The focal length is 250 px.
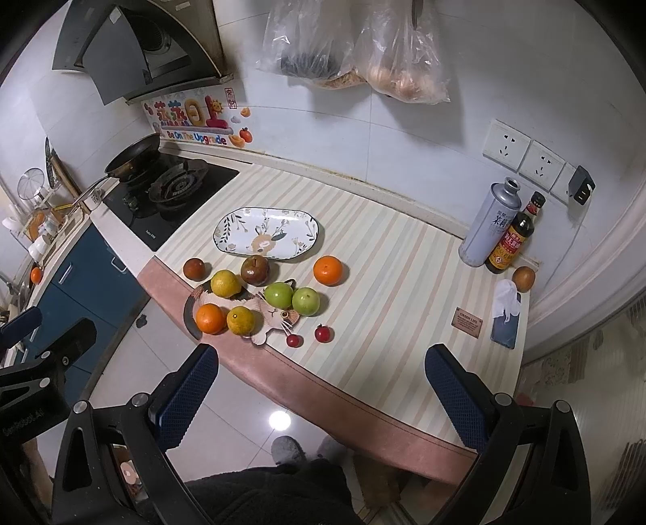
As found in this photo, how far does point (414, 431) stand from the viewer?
0.37m

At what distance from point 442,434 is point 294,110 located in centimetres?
83.6

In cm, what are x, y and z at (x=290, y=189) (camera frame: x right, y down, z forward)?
(-9.4, -25.9, 72.6)

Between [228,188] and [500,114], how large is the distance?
0.79 metres

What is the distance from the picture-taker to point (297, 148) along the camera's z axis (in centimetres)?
68.4

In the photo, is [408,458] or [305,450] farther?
[305,450]

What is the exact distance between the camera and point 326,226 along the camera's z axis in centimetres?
63.8

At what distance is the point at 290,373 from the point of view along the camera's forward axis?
0.45 m

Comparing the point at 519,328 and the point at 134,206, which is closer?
the point at 519,328

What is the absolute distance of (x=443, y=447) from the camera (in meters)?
0.35

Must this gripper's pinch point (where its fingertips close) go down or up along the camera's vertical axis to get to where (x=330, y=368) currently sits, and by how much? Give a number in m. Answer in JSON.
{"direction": "down", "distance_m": 0.141}

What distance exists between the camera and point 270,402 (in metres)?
1.11

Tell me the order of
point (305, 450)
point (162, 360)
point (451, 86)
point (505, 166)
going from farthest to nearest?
point (162, 360) > point (305, 450) > point (505, 166) > point (451, 86)

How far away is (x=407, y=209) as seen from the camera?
638mm

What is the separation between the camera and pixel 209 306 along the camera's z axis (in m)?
0.48

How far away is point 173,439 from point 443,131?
0.60 metres

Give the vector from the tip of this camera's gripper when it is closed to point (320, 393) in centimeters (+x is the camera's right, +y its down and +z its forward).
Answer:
(-0.3, 18.3, 29.6)

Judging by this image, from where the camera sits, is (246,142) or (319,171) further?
(246,142)

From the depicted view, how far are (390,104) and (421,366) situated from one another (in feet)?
1.81

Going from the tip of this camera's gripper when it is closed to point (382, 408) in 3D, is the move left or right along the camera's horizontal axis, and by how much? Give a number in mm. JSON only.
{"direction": "right", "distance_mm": 111}

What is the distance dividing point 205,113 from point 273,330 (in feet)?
2.73

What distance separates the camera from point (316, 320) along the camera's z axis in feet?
1.66

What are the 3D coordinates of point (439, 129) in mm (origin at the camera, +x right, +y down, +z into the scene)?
(249, -309, 420)

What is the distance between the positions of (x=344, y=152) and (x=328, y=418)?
24.83 inches

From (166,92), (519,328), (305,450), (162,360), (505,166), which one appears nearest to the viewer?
(505,166)

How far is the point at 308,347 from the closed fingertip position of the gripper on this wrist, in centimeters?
36.4

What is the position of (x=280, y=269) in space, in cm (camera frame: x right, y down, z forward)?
(-9.6, -1.2, 57.5)
